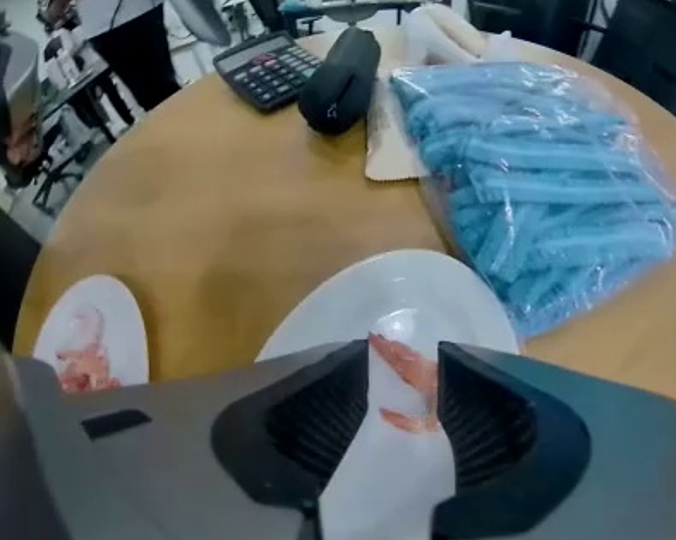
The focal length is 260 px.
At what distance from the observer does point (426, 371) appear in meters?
0.122

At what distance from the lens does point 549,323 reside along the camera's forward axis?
11.2 cm

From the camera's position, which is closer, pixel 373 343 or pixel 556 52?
pixel 373 343

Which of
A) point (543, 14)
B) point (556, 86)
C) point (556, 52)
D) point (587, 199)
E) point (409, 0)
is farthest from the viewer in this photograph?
point (409, 0)

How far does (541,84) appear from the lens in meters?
0.142

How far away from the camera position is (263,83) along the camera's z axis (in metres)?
0.257

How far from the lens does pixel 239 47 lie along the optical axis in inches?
10.94

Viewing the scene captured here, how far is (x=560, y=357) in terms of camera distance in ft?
0.369

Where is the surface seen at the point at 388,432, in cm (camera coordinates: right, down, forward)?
(2.0, 7.9, 11.7)

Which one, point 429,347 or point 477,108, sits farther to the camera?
point 477,108

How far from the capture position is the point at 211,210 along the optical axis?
0.206m

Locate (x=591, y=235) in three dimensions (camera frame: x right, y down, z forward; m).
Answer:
(0.142, -0.013, 0.103)

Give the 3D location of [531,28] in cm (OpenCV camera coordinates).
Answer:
(92.2, -122.0, 70.7)

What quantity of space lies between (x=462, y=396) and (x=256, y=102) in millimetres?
311

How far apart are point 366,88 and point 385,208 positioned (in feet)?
0.320

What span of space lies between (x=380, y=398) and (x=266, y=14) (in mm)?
2696

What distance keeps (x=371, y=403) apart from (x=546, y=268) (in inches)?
4.45

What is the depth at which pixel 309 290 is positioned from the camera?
0.532 ft

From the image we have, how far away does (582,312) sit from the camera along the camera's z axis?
0.382 ft

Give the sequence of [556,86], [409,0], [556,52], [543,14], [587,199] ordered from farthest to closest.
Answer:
[409,0] > [543,14] > [556,52] > [556,86] > [587,199]

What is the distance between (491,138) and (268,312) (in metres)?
0.180

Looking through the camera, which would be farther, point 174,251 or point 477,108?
point 174,251

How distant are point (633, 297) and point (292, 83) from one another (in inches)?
14.97
